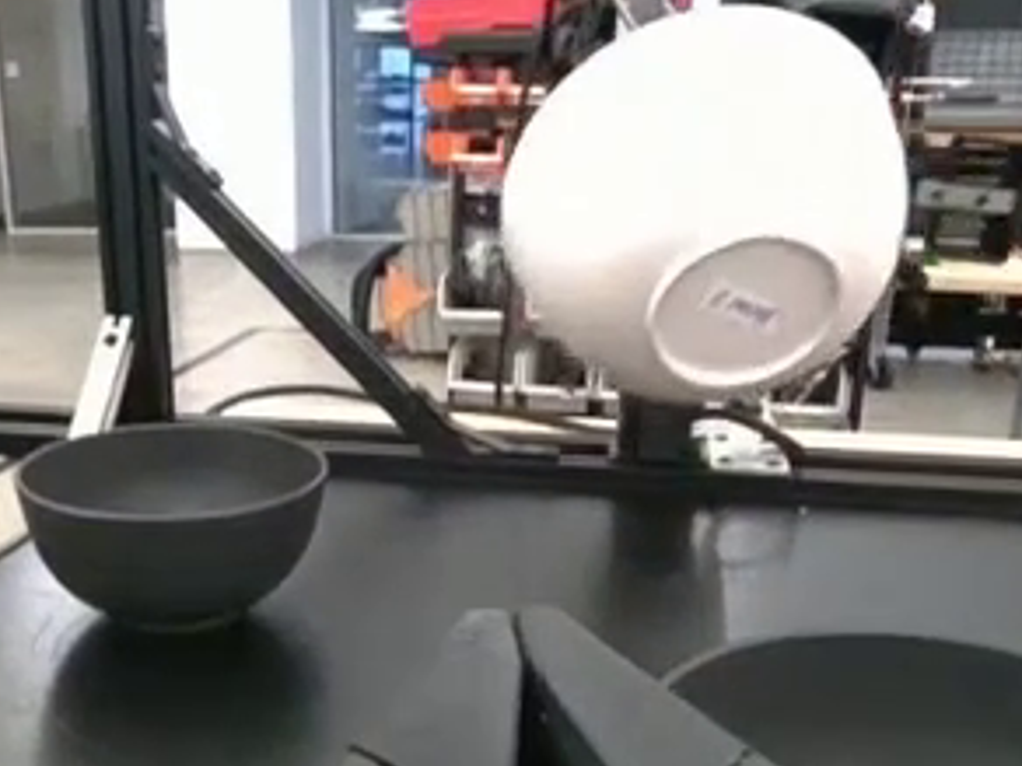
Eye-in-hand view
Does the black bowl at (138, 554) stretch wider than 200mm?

No.

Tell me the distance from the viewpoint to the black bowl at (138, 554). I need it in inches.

19.1in.

